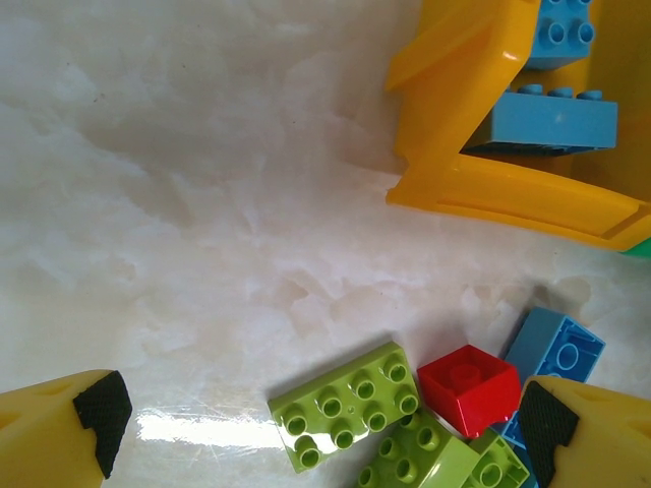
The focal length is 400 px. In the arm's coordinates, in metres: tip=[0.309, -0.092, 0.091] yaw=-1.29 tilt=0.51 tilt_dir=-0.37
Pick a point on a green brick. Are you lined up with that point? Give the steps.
Green brick: pixel (349, 404)
Spot straight below the gripper: (261, 319)
Offset right in the picture ≈ 0.035 m
Offset up in the picture ≈ -0.037 m
Picture right, in the arm's axes = (cos(yaw), sin(yaw)) = (cos(-1.29), sin(-1.29)) = (0.277, -0.961)
Picture up, in the arm's axes = (-sin(yaw), cos(yaw)) = (0.961, 0.277)
Move = offset right × picture right + offset up × picture up = 0.035 × (0.277, -0.961) + (-0.037) × (0.961, 0.277) = (-0.026, -0.044) m
New position = tip + move = (0.309, -0.092) + (-0.026, -0.044) = (0.283, -0.136) m
Distance to move = √((-0.026)² + (-0.044)²) = 0.051 m
Lined up (within 0.02 m)? 0.051 ≥ 0.02, so no
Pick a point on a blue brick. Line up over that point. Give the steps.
Blue brick: pixel (564, 38)
Spot straight below the gripper: (261, 319)
Offset right in the picture ≈ 0.122 m
Offset up in the picture ≈ 0.119 m
Picture right, in the arm's axes = (cos(yaw), sin(yaw)) = (cos(-1.29), sin(-1.29)) = (0.277, -0.961)
Picture up, in the arm's axes = (-sin(yaw), cos(yaw)) = (0.961, 0.277)
Move = offset right × picture right + offset up × picture up = 0.122 × (0.277, -0.961) + 0.119 × (0.961, 0.277) = (0.148, -0.084) m
New position = tip + move = (0.309, -0.092) + (0.148, -0.084) = (0.457, -0.176) m
Distance to move = √(0.148² + (-0.084)²) = 0.170 m
Lined up before moving (within 0.02 m)? 0.170 ≥ 0.02, so no
